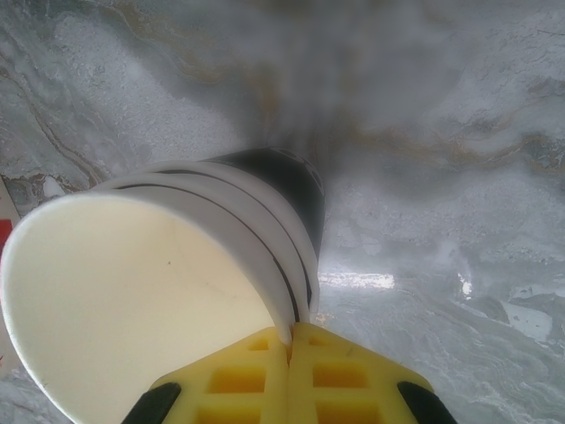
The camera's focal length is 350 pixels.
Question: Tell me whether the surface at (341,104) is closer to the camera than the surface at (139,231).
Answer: No.

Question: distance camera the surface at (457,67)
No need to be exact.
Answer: 19 cm.

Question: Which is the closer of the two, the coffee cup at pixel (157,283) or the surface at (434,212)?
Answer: The coffee cup at pixel (157,283).

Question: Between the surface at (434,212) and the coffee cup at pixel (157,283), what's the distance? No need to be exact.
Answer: 16 cm.

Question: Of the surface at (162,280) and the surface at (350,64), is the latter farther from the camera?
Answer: Yes.

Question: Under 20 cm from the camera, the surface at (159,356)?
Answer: Yes.

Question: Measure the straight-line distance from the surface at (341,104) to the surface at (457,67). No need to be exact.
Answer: 6 cm.

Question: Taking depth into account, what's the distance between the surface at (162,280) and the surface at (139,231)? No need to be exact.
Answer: 3 cm.

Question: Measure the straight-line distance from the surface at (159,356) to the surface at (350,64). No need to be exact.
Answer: 18 cm.

